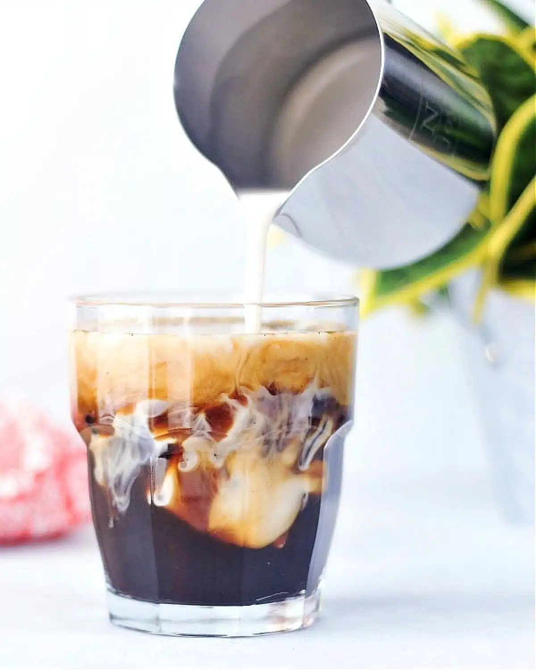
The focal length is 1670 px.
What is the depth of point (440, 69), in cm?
52.2
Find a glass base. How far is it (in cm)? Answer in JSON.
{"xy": [212, 617], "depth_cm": 47.2}
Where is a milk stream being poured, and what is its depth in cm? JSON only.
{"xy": [257, 249], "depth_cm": 50.7}
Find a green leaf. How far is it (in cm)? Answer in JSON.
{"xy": [427, 270], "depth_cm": 61.7}
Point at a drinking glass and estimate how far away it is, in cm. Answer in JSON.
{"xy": [214, 457], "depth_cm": 46.6}
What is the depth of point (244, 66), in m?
0.54
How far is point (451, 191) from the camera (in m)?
0.54
